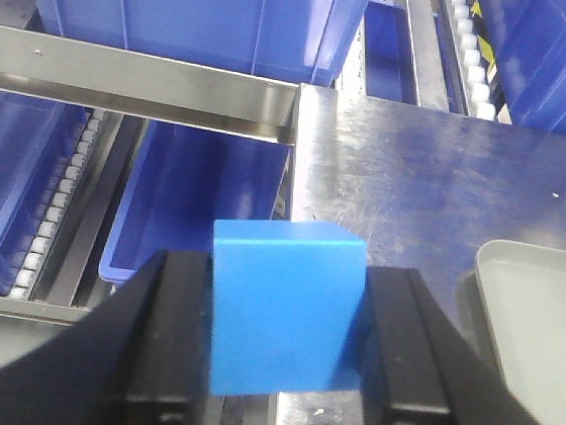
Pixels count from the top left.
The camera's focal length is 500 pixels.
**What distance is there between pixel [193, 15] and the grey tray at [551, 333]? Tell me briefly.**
Straight-line distance, pixel [193, 15] to the grey tray at [551, 333]: 42 centimetres.

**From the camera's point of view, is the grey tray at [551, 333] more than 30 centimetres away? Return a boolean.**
True

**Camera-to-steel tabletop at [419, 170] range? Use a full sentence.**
The camera's distance to the steel tabletop at [419, 170] comes out to 47 centimetres.

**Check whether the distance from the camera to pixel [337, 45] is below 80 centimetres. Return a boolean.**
True

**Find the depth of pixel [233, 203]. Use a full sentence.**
The depth at pixel [233, 203] is 103 centimetres.

